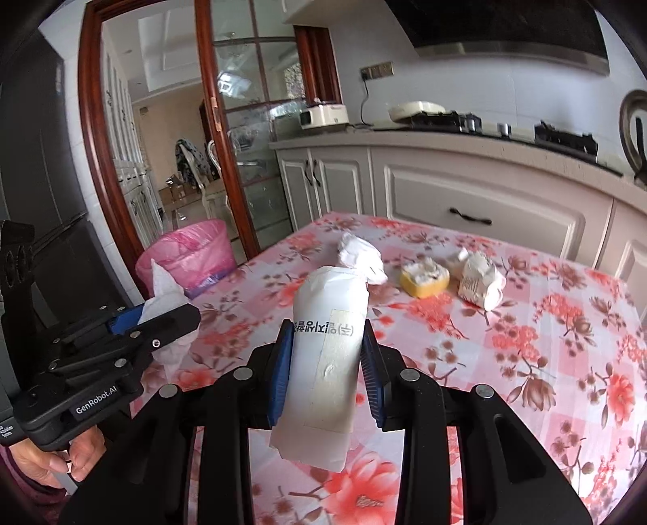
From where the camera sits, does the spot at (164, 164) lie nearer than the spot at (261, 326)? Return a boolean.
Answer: False
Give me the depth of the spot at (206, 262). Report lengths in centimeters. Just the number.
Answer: 43.4
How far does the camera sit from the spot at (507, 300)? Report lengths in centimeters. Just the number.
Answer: 28.8
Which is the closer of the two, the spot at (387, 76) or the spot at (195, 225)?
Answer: spot at (195, 225)
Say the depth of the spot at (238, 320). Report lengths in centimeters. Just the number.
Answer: 35.5
